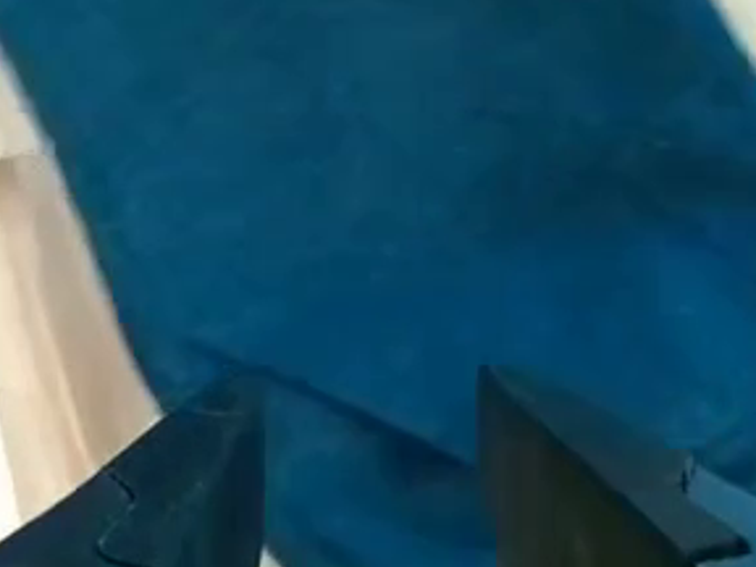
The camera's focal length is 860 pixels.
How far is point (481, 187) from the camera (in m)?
0.20
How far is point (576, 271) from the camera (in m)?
0.19
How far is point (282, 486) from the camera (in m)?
0.19
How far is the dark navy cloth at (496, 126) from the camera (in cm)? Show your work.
Real size ≈ 15.9 cm
Opposite edges: (119, 301), (722, 23)
Apparent size = √((722 - 119)² + (301 - 23)²) = 664 px
Depth = focal length · real size / apparent size = 860 · 15.9 / 664 = 20.6 cm
